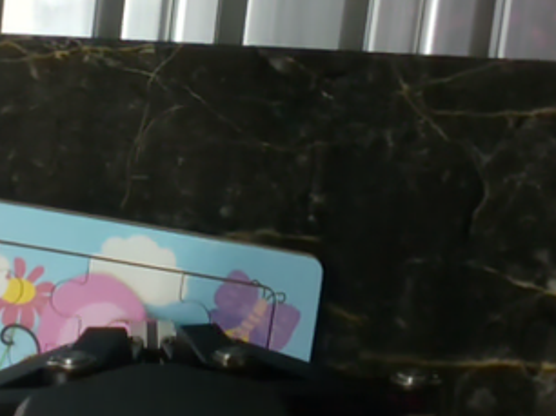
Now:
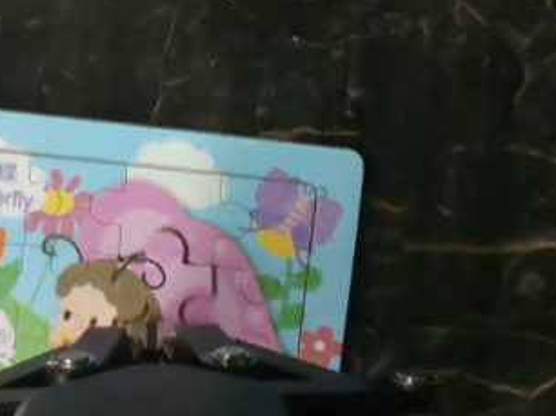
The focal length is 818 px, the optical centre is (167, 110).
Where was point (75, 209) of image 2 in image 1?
[36, 299]
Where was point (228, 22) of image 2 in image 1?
[197, 122]
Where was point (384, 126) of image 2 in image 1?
[345, 233]
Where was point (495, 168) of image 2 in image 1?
[452, 281]
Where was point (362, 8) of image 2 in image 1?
[329, 116]
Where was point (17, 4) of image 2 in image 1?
out of view
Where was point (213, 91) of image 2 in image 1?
[179, 189]
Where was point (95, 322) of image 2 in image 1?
hidden
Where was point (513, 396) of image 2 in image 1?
out of view
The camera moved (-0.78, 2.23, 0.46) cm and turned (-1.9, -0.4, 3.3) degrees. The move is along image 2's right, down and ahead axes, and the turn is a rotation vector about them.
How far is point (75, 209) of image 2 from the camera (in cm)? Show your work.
In image 1: (36, 299)
Lens distortion: small
Without the rotation = (36, 299) rotated by (1.9, 0.4, -3.3) degrees = (53, 277)
Disparity in y = 277 − 209 = 68 px
Pixels from centre = 277 − 110 = 167 px
Depth = (focal length × move down − pixels from centre × move ahead) / disparity = (818 × 2.23 − 167 × 0.46) / 68 = (1824.14 − 76.82) / 68 = 1747.32 / 68 = 25.7 cm
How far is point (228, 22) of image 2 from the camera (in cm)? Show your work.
In image 1: (197, 122)
Lens distortion: small
Without the rotation = (197, 122) rotated by (1.9, 0.4, -3.3) degrees = (203, 93)
Disparity in y = 93 − 22 = 71 px
Pixels from centre = 93 − 110 = -17 px
Depth = (focal length × move down − pixels from centre × move ahead) / disparity = (818 × 2.23 − (-17) × 0.46) / 71 = (1824.14 − (-7.82)) / 71 = 1831.96 / 71 = 25.8 cm
